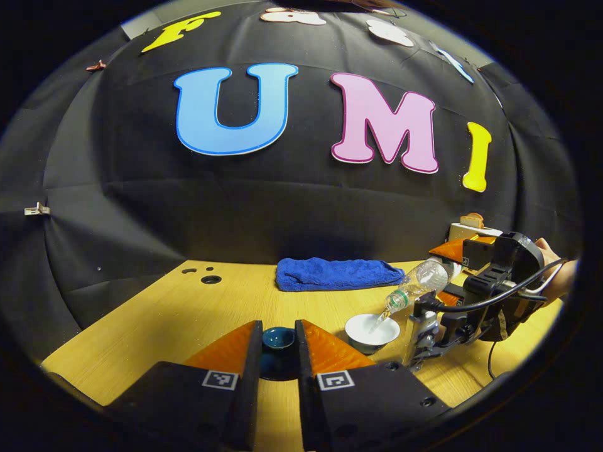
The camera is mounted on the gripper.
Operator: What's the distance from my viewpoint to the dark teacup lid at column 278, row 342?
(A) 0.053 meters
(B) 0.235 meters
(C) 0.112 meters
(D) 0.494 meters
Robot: C
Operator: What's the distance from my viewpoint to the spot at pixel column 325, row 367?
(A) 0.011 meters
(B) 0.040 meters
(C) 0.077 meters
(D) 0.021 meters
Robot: C
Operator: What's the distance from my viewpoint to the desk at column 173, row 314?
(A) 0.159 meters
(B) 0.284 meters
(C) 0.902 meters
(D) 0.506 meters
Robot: B
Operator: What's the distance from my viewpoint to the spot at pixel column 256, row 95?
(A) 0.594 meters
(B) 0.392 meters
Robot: B
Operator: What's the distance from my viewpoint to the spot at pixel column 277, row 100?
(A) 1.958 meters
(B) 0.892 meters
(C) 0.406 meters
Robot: C
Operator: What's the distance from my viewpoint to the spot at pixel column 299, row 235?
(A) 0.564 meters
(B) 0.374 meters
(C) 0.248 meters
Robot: A
